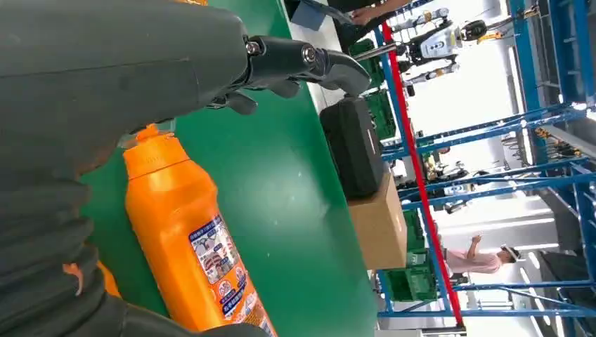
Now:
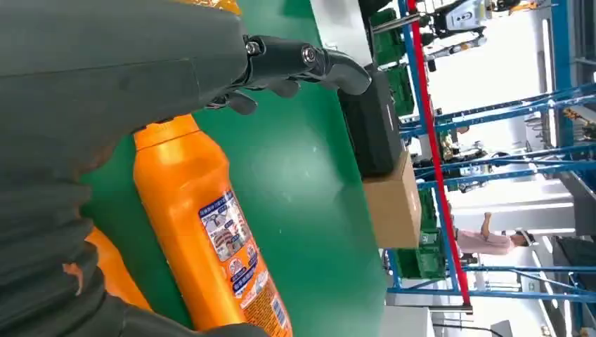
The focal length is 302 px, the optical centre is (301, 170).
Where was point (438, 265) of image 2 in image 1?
[429, 285]
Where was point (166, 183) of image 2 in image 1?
[157, 209]
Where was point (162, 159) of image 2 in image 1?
[153, 187]
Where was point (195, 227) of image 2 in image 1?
[185, 250]
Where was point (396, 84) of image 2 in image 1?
[377, 109]
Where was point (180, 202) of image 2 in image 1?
[170, 227]
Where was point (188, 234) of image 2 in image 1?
[178, 258]
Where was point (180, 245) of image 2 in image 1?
[171, 269]
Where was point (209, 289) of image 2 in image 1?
[199, 311]
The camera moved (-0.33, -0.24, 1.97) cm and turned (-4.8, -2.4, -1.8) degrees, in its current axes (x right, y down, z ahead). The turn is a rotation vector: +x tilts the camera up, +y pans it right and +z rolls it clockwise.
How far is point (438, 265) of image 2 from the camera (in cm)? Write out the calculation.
Same point in image 1: (429, 285)
Lens distortion: small
Without the rotation = (429, 285) rotated by (4.8, 2.4, 1.8) degrees = (437, 263)
Parallax in y = 263 - 265 = -2 px, too small to triangulate
Depth by eye ≈ 266.0 cm
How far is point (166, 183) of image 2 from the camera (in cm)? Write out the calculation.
Same point in image 1: (157, 209)
Lens distortion: small
Without the rotation = (157, 209) rotated by (4.8, 2.4, 1.8) degrees = (172, 179)
Parallax in x = 172 - 166 = 6 px, too small to triangulate
Depth by eye ≈ 23.3 cm
